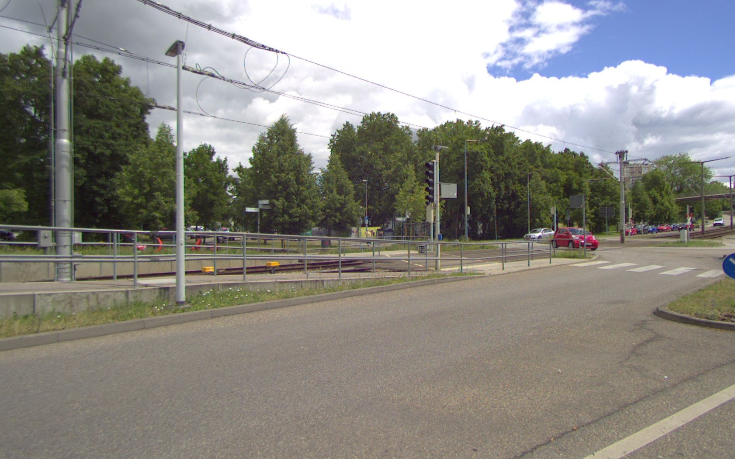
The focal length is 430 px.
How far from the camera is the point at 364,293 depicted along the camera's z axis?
8.78 meters

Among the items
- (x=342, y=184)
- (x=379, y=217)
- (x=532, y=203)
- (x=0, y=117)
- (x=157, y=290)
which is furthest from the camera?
(x=379, y=217)

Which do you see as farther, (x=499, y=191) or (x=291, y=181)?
(x=499, y=191)

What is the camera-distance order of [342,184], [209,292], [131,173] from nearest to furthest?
1. [209,292]
2. [131,173]
3. [342,184]

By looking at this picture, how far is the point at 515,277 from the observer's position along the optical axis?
474 inches

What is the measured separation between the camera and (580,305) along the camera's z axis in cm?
806

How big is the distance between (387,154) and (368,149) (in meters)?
4.51

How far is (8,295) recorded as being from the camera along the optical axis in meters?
5.69

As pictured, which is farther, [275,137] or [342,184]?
[342,184]

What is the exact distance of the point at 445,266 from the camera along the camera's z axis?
14.5 metres

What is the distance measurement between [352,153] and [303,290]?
231 ft

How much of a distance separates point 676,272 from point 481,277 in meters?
6.97

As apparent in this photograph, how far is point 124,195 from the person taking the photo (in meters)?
22.8

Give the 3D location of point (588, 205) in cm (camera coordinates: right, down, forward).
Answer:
(3180, -331, 6314)

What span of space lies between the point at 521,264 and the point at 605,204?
5898 centimetres

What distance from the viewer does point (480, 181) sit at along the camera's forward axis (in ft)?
172

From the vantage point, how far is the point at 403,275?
1052 cm

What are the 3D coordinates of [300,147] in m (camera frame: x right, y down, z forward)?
(-4.92, -5.75, 31.17)

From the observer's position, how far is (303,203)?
2993 centimetres

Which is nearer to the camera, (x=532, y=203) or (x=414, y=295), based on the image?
(x=414, y=295)

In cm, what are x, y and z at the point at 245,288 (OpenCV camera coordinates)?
(-228, 106, 799)

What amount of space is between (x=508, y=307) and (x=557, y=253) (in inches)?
587

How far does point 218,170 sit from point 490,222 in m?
42.3
